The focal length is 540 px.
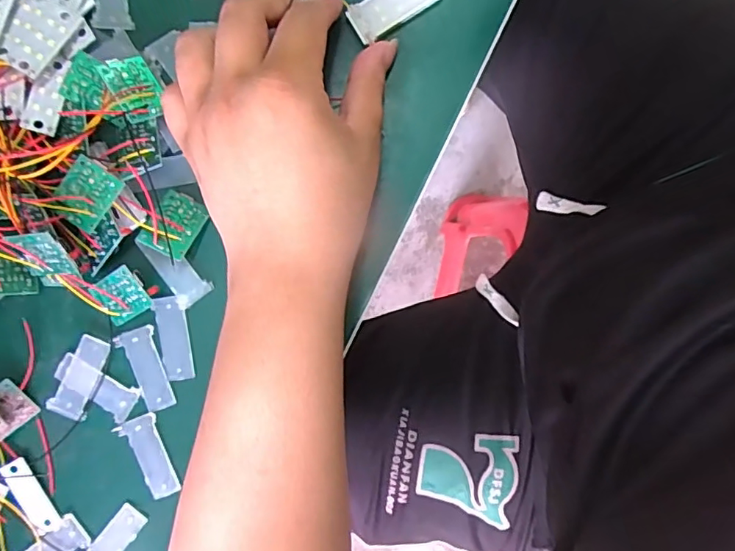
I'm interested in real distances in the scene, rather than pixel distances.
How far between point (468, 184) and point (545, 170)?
1.648 ft

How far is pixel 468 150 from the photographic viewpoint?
1.000m

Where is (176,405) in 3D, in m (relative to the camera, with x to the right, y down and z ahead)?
(-0.110, 0.075, 0.303)

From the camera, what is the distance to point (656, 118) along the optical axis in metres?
0.438

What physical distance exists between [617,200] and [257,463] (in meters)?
0.326

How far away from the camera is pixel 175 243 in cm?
28.1

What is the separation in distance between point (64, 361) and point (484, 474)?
316 millimetres

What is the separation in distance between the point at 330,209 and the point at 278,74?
0.061 meters

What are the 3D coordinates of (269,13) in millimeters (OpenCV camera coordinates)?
(-47, -125, 254)

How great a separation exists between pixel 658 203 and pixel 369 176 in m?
0.226

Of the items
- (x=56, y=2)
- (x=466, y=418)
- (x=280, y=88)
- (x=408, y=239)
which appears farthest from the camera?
(x=408, y=239)

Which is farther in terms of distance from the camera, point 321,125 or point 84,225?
point 84,225

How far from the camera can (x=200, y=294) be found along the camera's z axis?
11.80 inches

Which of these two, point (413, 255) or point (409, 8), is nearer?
point (409, 8)

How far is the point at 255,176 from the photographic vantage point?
23.7 cm

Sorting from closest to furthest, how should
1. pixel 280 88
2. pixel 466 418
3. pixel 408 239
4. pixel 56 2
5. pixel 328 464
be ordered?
pixel 280 88 < pixel 328 464 < pixel 56 2 < pixel 466 418 < pixel 408 239

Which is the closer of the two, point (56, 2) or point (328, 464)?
point (328, 464)

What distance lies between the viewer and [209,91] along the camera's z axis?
24.5 cm

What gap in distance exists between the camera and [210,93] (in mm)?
245

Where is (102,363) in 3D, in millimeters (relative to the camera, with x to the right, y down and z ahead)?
(-152, 50, 300)

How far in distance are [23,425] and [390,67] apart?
11.47 inches

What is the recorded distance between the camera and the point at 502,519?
436 mm

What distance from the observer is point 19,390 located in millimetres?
298
